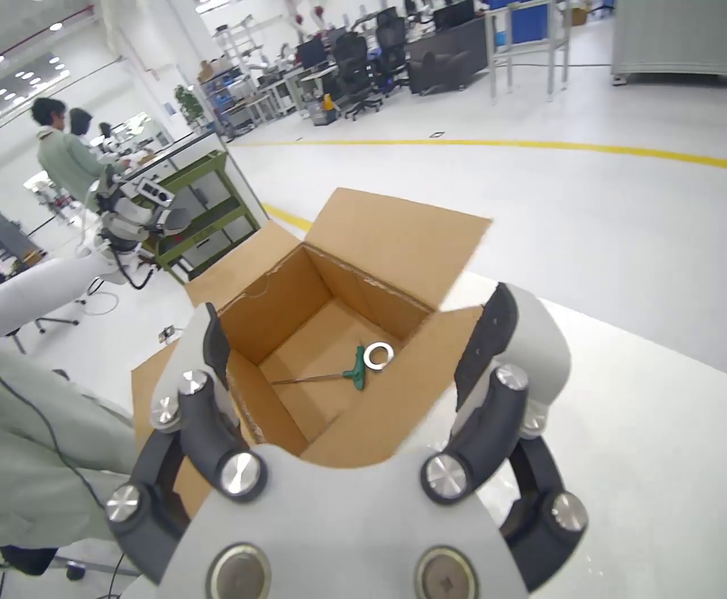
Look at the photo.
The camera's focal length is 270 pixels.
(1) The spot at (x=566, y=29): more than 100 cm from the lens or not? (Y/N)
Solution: Y
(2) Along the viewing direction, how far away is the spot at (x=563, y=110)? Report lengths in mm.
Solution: around 2010 mm
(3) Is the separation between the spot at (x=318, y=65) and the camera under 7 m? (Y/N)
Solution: Y
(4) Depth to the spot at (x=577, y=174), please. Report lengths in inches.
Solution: around 58.0 in
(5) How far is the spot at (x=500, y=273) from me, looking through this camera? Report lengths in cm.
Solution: around 123.4 cm
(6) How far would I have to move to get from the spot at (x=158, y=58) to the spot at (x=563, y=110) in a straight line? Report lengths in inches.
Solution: around 258.9 in
